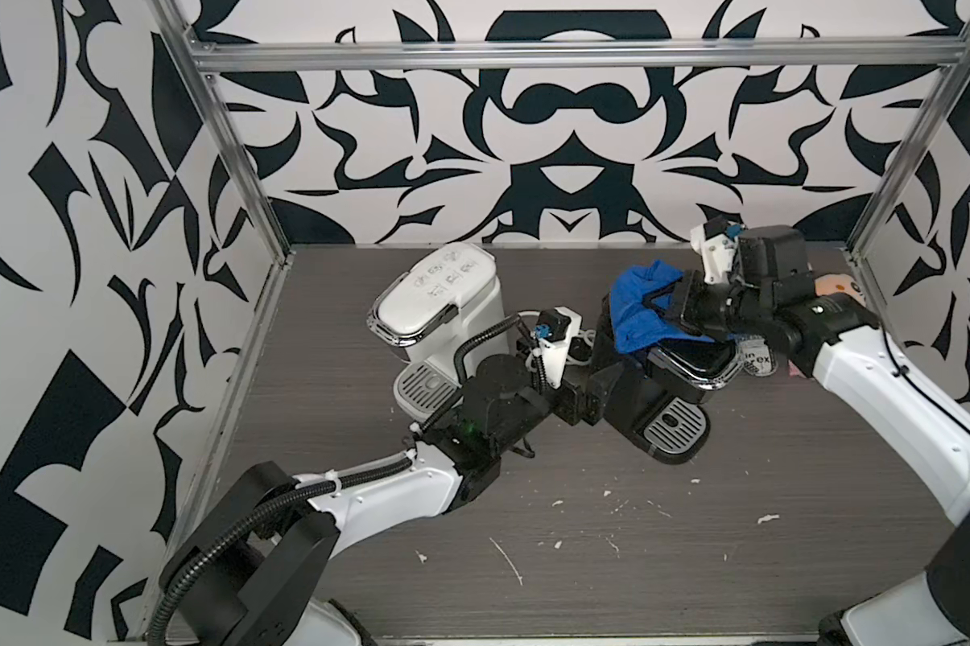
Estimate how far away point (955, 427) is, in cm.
48.3
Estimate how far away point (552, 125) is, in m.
1.05
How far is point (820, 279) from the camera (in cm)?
106.9
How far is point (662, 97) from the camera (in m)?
1.02
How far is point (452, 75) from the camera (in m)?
0.98
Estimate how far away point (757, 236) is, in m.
0.63
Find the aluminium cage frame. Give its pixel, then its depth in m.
(968, 51), 0.920 m
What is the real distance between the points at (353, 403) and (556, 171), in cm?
54.3
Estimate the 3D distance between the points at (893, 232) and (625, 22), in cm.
66.0
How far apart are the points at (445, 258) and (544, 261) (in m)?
0.39
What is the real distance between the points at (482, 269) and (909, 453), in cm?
56.7
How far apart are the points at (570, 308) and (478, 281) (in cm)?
18.9
